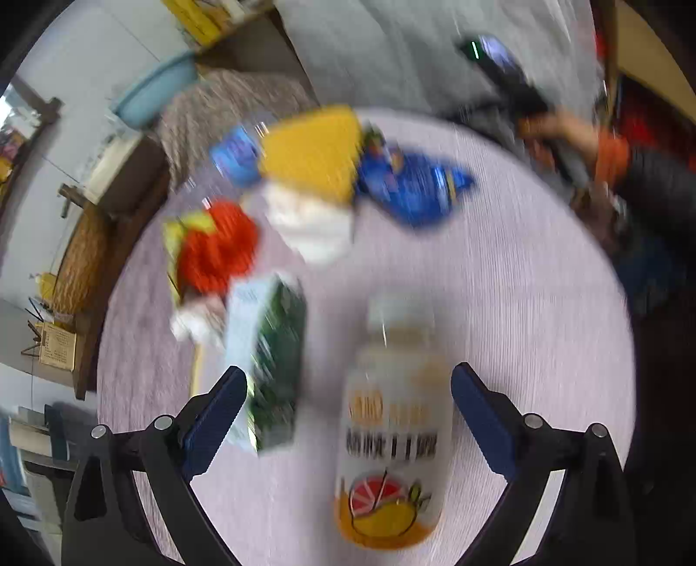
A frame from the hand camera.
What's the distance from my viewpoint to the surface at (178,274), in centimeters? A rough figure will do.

about 21 centimeters

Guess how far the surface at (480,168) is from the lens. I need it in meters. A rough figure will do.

about 0.19 meters

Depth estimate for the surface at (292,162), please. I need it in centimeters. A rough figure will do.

about 17 centimeters

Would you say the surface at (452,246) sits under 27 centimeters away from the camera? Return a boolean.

true

